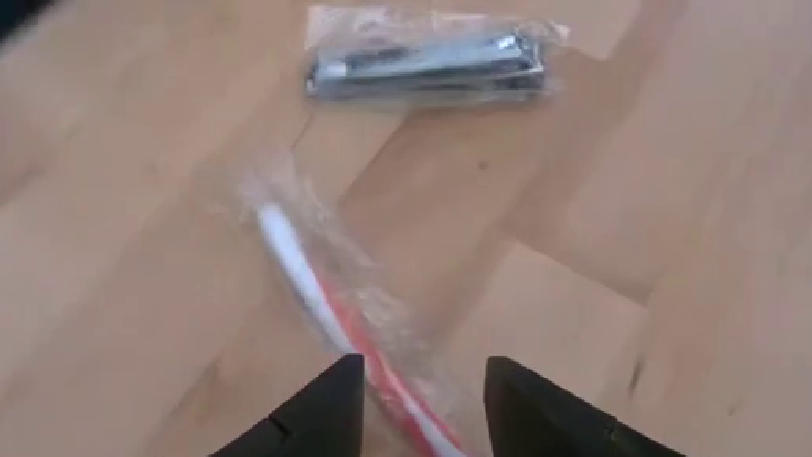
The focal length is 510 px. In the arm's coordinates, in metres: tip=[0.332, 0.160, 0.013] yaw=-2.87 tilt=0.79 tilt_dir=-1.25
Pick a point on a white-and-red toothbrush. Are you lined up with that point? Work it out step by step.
White-and-red toothbrush: pixel (353, 338)
Where the gripper would land if it went straight down: (432, 400)
Offset right in the image ≈ -0.020 m
Offset up in the image ≈ 0.016 m
Image right, in the arm's axes = (cos(yaw), sin(yaw)) = (cos(-2.87), sin(-2.87)) = (-0.963, -0.268)
Image up, in the arm's axes = (-sin(yaw), cos(yaw)) = (0.268, -0.963)
Move = offset right × image right + offset up × image up = -0.020 × (-0.963, -0.268) + 0.016 × (0.268, -0.963) = (0.024, -0.010) m
New position = tip + move = (0.332, 0.160) + (0.024, -0.010) = (0.356, 0.150) m
Distance to move = √(0.024² + (-0.010)²) = 0.026 m
Lined up (within 0.02 m)? 0.026 ≥ 0.02, so no
